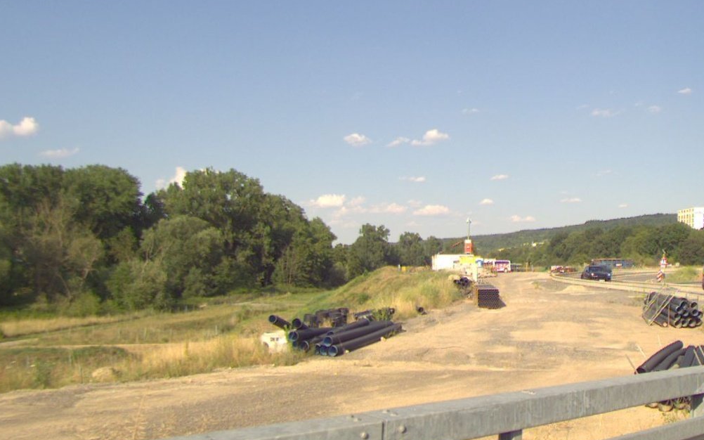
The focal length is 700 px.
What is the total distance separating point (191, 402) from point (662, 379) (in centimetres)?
888

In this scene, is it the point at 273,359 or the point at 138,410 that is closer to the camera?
the point at 138,410

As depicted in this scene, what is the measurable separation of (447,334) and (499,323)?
161 inches

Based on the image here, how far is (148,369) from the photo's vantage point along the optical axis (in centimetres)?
1924

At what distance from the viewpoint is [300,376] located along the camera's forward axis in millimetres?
18005

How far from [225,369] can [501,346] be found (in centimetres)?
893

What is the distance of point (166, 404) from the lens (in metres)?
13.6

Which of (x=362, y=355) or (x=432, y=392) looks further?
(x=362, y=355)

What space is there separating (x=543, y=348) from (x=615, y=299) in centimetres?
1933

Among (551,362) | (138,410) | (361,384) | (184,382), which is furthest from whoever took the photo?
(551,362)

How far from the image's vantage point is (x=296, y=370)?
1957 centimetres

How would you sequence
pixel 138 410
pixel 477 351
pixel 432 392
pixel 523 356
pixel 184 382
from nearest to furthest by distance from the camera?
pixel 138 410
pixel 432 392
pixel 184 382
pixel 523 356
pixel 477 351

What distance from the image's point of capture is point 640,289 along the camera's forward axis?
45.4 metres

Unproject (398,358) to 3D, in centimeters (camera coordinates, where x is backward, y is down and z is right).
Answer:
(-2142, 415, 145)

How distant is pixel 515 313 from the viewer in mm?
32583

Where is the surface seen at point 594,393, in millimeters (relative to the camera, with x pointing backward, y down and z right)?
(-13727, 3460, 5024)

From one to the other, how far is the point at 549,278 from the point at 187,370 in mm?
54707

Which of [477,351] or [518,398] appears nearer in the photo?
[518,398]

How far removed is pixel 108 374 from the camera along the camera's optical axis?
67.6 feet

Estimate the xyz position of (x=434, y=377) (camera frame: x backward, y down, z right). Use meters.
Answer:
(-17.01, 3.77, 2.04)

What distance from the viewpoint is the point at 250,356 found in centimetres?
2324

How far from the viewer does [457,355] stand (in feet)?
70.3

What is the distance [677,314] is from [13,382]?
23.7 metres
